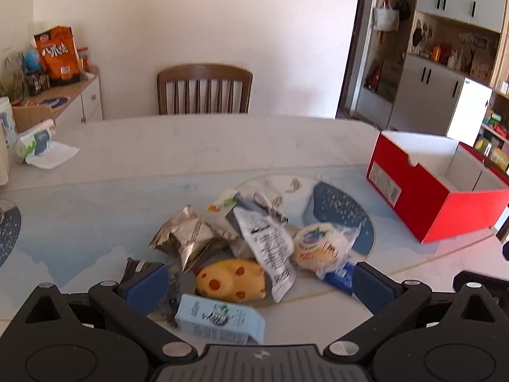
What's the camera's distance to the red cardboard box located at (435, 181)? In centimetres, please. 38.2 centimetres
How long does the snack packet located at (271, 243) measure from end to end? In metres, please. 0.100 metres
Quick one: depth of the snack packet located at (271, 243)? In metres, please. 0.314 metres
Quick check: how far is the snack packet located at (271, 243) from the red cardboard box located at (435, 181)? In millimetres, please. 279 millimetres
